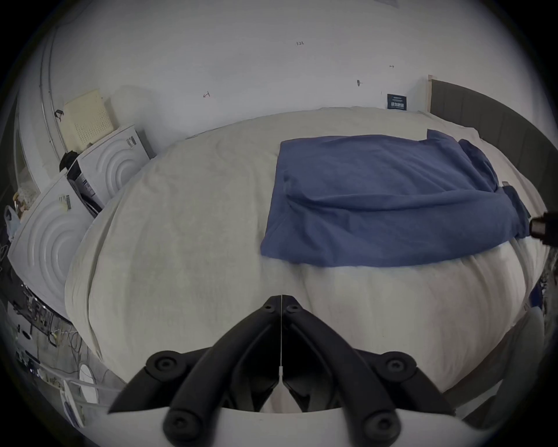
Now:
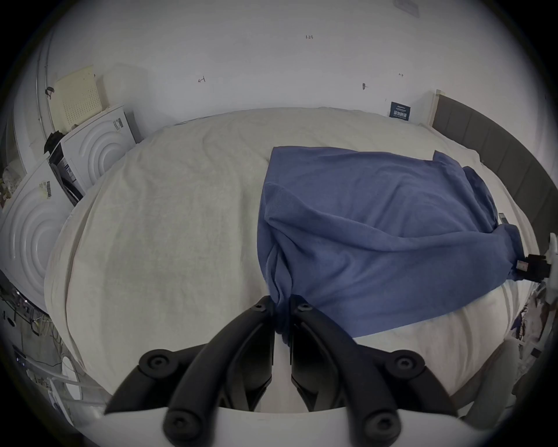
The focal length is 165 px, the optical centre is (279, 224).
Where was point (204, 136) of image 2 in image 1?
[216, 143]
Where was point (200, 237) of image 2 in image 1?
[222, 217]
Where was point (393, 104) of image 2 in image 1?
[389, 96]
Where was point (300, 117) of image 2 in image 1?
[302, 118]
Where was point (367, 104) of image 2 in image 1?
[365, 99]
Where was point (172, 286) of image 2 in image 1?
[197, 258]
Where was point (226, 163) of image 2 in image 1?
[240, 162]
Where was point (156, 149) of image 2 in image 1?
[172, 160]
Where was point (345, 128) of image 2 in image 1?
[344, 123]
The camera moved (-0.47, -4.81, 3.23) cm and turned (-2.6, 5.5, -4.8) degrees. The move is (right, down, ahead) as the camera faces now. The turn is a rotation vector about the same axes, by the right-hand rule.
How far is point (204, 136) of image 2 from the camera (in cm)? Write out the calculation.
In image 1: (216, 143)
Lens distortion: too large to triangulate
Estimated depth ≈ 48.9 cm
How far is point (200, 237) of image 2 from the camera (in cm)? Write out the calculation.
In image 1: (222, 217)
Lens distortion: small
Corrected for the turn = (222, 217) rotated by (2.6, -5.5, 4.8) degrees = (205, 203)
Disparity in y = 203 - 237 = -34 px
Pixels from centre = 203 - 224 = -21 px
Depth = (focal length * move down - pixels from centre * move ahead) / disparity = (165 * (-4.81) - (-21) * 3.23) / (-34) = (-793.65 - (-67.83)) / (-34) = -725.82 / (-34) = 21.3 cm
